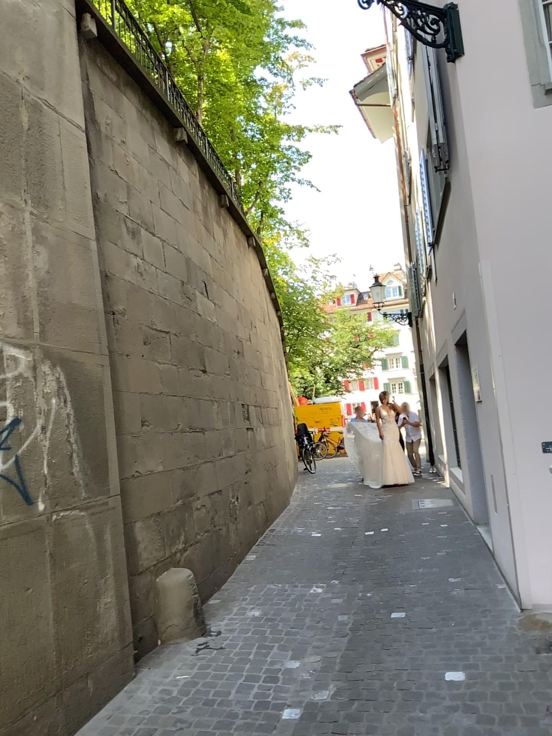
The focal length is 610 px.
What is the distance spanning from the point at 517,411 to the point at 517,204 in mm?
1484

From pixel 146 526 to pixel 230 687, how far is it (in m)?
1.28

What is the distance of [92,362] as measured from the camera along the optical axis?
379 centimetres

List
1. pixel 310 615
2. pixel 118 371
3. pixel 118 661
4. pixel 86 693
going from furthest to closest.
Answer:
pixel 310 615 > pixel 118 371 > pixel 118 661 > pixel 86 693

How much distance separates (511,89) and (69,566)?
430 centimetres

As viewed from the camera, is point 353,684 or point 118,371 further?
point 118,371

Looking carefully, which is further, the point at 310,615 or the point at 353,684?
the point at 310,615

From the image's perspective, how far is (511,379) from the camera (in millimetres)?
4176

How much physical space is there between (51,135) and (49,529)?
2298 millimetres

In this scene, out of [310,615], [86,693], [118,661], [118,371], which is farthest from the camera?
[310,615]

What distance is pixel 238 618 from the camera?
15.4 ft

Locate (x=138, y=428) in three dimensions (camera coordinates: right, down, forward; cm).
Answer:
(-101, 45, 445)

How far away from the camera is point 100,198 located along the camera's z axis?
443 cm

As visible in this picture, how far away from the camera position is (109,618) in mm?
3633

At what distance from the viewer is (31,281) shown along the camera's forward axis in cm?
332

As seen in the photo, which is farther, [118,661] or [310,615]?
[310,615]

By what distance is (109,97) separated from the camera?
4.97m

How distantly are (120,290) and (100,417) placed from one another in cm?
113

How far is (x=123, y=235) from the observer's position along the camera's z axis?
4.78 m

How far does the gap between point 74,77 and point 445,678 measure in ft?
14.2

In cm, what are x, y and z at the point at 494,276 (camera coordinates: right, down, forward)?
(156, -64, 440)

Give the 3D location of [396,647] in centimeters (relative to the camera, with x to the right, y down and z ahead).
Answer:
(75, 177, 387)

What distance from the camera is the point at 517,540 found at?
13.2ft
